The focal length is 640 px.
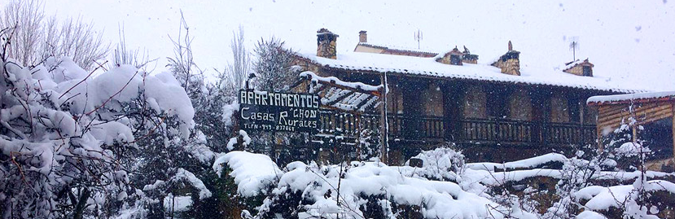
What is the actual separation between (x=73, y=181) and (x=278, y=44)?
16489 millimetres

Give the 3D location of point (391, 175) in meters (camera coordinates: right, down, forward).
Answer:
(0.55, 0.67, 6.50)

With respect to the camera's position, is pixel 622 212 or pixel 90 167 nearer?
pixel 90 167

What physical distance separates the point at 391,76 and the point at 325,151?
6010mm

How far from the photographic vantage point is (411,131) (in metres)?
18.9

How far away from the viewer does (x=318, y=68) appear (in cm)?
1947

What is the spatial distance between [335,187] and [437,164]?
345cm

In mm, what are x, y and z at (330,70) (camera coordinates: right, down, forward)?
(-189, -1136, 18593)

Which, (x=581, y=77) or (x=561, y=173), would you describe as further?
(x=581, y=77)

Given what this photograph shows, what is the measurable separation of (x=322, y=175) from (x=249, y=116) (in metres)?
5.39

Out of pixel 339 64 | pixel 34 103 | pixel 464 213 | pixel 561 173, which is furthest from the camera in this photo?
pixel 339 64

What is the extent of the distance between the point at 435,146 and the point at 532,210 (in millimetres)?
11638

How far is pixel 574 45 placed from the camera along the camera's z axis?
33.5m

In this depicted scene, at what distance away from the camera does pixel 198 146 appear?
34.3ft

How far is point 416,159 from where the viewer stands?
32.3ft

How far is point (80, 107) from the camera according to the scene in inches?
145

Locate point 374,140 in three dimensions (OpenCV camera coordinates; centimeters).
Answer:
(83, 69, 1425)

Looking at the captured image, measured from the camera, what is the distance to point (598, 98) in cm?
1800

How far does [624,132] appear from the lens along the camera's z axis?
1846 centimetres

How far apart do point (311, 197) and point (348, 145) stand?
28.3 ft

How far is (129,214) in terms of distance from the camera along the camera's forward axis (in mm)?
9187

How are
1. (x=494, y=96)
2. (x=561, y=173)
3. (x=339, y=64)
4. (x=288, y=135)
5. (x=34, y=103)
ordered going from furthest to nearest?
(x=494, y=96) → (x=339, y=64) → (x=288, y=135) → (x=561, y=173) → (x=34, y=103)

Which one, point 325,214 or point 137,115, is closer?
point 137,115
